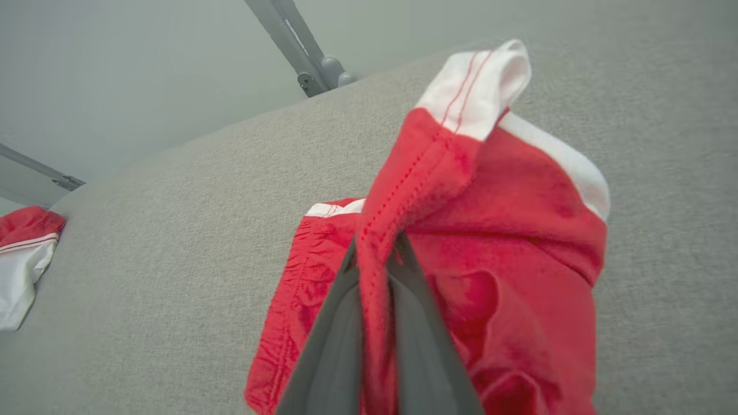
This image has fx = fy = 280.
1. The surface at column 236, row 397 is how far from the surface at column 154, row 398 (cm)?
8.2 centimeters
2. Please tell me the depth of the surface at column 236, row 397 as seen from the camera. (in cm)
18.9 centimeters
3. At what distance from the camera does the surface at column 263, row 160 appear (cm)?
30.2 centimeters
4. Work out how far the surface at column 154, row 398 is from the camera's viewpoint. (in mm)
213 millimeters
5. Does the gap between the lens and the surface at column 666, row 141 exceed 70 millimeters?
Yes
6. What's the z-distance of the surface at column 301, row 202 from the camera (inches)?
9.8 inches
